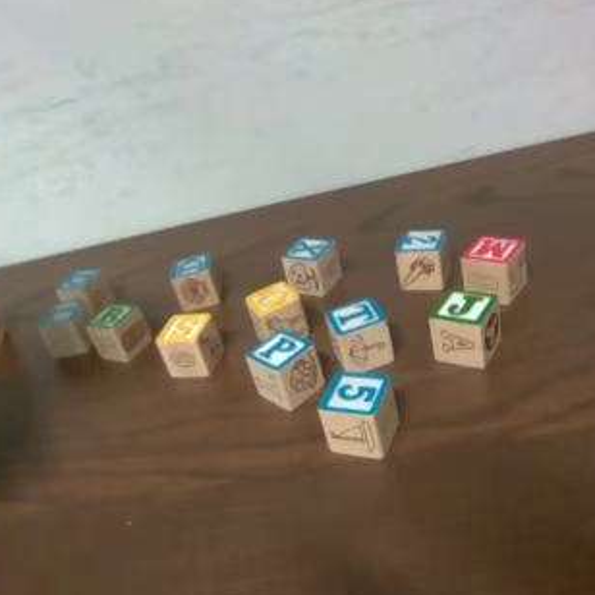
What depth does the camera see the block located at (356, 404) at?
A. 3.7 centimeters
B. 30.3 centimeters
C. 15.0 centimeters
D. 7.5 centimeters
B.
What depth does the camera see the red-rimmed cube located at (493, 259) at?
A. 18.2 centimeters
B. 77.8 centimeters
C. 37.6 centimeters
C.
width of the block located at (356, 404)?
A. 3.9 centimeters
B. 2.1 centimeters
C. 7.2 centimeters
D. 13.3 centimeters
A.
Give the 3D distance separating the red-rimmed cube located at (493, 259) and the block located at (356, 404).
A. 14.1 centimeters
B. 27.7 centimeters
A.
